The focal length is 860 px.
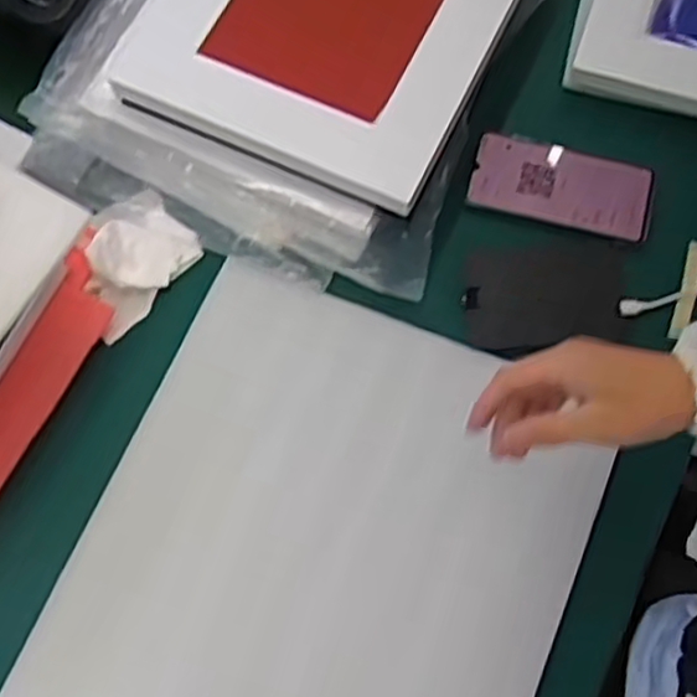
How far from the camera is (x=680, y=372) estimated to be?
462 mm

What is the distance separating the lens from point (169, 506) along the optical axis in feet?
2.638

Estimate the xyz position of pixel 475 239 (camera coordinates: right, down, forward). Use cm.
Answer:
(9.9, -8.4, 66.9)

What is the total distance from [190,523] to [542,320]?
0.382 m

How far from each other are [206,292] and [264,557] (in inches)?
11.11

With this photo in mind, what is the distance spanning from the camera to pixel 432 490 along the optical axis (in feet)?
2.619

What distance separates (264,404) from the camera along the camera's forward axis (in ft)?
2.530

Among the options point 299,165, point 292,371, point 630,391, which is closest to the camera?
point 630,391

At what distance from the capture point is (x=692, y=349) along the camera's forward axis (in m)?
0.464

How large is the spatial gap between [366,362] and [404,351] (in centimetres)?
3.6

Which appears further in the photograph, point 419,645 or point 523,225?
point 419,645

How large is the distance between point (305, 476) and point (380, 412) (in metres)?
0.096

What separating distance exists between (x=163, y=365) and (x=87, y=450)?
0.086 meters

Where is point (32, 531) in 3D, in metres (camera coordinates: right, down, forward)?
(-0.233, 0.135, 0.647)

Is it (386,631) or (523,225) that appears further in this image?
(386,631)

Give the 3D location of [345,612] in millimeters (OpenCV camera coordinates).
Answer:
(-3, 254, 828)

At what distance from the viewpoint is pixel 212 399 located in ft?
2.513

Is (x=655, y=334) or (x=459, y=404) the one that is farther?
(x=459, y=404)

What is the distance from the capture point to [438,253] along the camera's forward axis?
26.23 inches

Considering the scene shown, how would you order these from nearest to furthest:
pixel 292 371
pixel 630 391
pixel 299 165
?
pixel 630 391
pixel 299 165
pixel 292 371

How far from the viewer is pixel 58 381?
2.131 feet

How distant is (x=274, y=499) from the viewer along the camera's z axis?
2.658 feet

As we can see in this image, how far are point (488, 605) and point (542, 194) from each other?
39.1 cm
